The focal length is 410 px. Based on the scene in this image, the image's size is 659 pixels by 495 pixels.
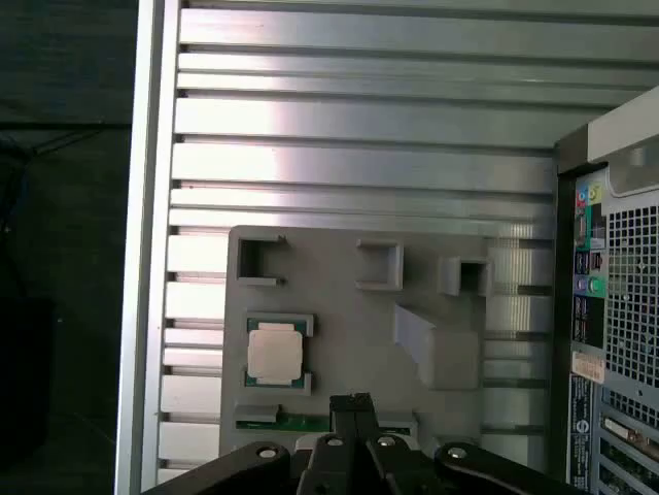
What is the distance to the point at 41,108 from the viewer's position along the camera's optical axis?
123.5 centimetres

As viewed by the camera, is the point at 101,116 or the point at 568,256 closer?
the point at 568,256

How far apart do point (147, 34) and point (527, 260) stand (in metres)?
0.385

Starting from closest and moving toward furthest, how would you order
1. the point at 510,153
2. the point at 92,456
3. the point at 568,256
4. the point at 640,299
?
the point at 640,299, the point at 568,256, the point at 510,153, the point at 92,456

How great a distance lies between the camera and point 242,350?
34.0 centimetres

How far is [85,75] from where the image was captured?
48.64 inches

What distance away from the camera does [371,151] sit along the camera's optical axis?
353 millimetres

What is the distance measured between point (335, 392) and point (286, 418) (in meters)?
0.044

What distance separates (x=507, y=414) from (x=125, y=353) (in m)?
0.331

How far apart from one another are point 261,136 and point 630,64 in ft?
1.080

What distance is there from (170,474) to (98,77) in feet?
4.189

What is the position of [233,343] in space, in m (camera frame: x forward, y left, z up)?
(0.340, 0.078, -0.077)

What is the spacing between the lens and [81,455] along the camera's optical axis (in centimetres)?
118.1

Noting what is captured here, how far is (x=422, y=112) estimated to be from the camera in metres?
0.354

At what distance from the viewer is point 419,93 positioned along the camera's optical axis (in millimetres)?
354

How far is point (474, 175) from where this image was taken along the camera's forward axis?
1.154 ft

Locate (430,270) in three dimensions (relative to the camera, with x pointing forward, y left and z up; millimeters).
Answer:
(343, -87, -16)

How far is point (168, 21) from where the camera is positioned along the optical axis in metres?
0.356

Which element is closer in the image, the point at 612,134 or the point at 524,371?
the point at 612,134

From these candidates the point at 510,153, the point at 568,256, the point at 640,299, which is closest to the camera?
the point at 640,299

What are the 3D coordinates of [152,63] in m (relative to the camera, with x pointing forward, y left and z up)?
(0.354, 0.153, 0.165)

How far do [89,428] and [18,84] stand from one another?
1061mm

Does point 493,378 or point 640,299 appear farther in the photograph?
point 493,378
